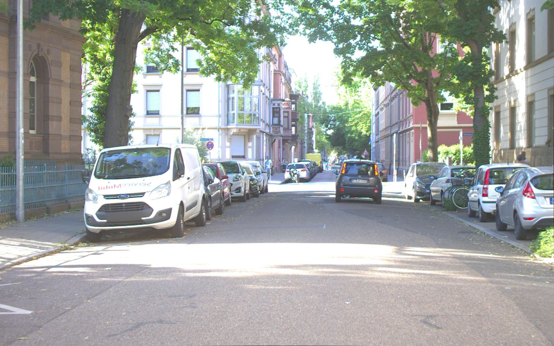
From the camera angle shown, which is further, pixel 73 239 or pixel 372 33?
pixel 372 33

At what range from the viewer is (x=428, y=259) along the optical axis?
15275 millimetres

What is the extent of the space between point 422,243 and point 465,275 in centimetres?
515

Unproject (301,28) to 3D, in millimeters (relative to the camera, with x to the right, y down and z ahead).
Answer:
(1353, -7308, 51620)

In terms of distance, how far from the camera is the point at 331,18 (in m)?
45.8

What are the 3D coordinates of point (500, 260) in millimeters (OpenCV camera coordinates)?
(3566, 1432, 15661)

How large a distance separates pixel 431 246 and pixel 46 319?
31.4ft

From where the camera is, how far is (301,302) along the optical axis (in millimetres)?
10440

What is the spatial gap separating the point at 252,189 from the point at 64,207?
35.0 feet

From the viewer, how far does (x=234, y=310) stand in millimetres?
9838

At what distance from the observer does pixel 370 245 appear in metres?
17.4

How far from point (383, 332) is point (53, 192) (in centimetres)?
1864

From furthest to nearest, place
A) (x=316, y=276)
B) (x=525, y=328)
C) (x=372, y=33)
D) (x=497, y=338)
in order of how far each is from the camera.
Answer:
(x=372, y=33) > (x=316, y=276) > (x=525, y=328) > (x=497, y=338)

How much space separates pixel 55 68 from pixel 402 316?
32342mm

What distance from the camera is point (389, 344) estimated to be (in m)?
8.23

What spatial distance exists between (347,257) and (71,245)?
19.5 ft

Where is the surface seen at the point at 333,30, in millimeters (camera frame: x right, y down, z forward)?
(2687, -6365, 45603)

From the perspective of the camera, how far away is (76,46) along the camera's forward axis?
41902mm

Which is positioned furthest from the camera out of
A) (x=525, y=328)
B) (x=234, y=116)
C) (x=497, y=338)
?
(x=234, y=116)

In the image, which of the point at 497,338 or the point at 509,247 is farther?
the point at 509,247

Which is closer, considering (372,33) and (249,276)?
(249,276)

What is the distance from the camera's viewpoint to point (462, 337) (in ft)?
28.0

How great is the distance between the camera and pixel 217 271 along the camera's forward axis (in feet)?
44.2
